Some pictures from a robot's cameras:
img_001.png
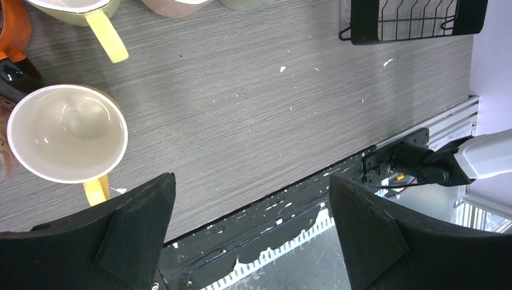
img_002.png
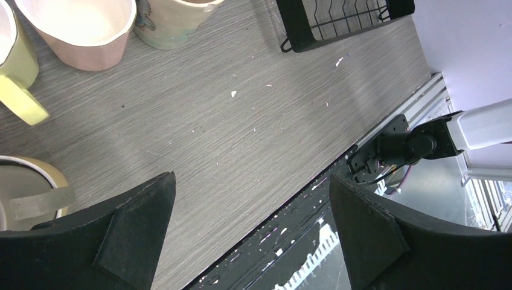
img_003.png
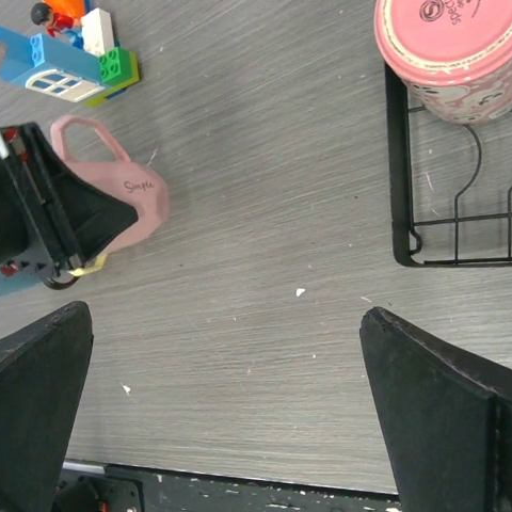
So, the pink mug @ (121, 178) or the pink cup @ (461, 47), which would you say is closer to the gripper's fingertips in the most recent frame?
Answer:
pink cup
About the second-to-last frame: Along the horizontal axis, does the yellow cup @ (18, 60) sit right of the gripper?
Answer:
No.
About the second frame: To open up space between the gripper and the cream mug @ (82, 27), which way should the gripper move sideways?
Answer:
right
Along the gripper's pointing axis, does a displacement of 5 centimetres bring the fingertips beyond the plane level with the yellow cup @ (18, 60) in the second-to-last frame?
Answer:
No.
